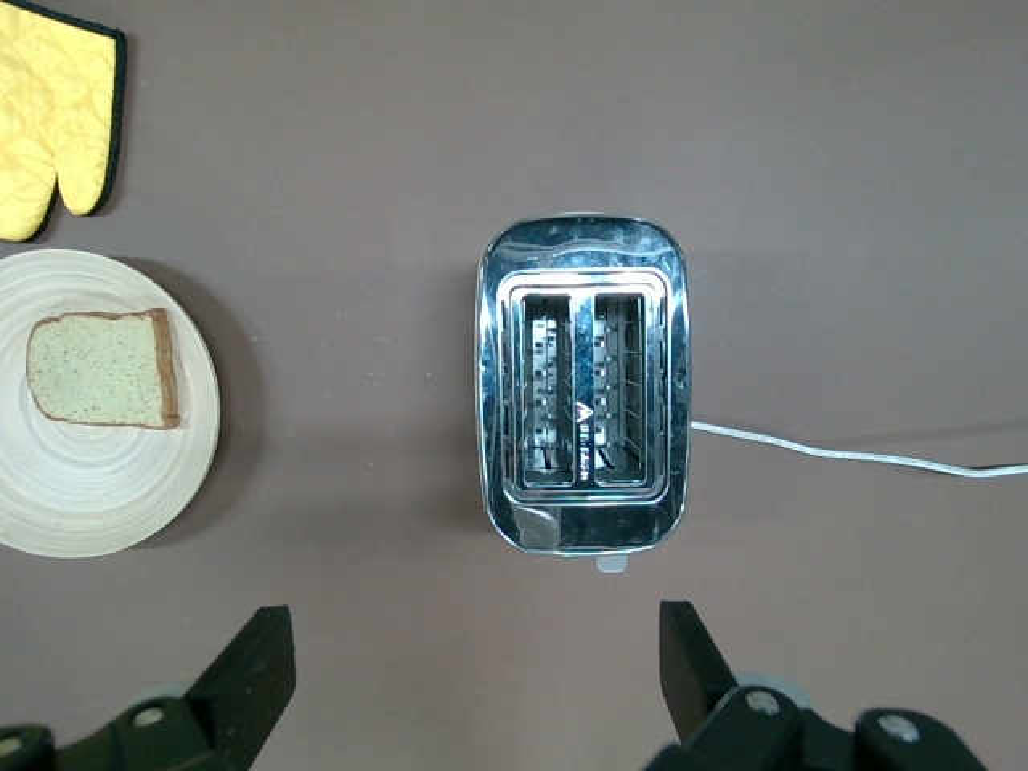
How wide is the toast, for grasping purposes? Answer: 110 millimetres
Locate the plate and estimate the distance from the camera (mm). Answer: <81, 482>, 628 millimetres
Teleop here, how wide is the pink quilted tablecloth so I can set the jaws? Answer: No pink quilted tablecloth in this image
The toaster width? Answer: 156 millimetres
